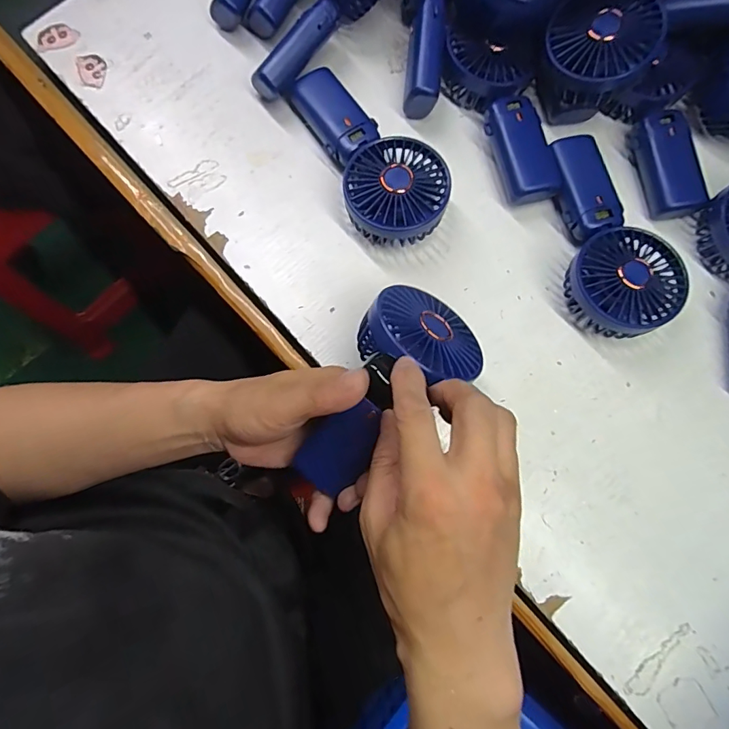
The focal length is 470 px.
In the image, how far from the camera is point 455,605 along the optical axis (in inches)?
8.42

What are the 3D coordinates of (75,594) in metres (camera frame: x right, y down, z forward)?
(-0.168, 0.134, 0.271)

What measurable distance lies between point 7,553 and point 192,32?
467mm

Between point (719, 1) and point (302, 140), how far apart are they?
13.79 inches

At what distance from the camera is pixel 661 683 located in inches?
13.84

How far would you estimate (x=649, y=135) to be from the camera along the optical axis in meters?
0.41

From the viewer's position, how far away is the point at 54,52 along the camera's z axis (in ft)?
1.48

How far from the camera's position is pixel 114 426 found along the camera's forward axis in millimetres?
323

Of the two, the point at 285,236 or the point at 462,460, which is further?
the point at 285,236

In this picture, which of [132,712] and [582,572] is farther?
[582,572]

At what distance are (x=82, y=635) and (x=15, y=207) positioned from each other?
2.565 ft

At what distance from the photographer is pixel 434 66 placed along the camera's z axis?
1.317 ft

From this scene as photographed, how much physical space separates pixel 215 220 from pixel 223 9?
209 mm

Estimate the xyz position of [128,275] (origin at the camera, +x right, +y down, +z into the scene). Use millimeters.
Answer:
(-571, -217, 1129)

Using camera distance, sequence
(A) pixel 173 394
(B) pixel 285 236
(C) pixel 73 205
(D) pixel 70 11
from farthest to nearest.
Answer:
(C) pixel 73 205 → (D) pixel 70 11 → (B) pixel 285 236 → (A) pixel 173 394

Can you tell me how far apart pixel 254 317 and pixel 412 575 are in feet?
0.89

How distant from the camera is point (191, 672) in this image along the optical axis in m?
0.29

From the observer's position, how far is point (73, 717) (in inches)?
8.67

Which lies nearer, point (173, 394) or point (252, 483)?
point (173, 394)

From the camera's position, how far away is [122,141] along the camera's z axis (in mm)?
432

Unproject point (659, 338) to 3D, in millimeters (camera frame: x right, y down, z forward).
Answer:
(254, -22, 400)

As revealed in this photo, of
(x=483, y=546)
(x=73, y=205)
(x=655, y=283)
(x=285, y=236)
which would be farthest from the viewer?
(x=73, y=205)

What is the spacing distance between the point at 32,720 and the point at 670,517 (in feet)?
1.40
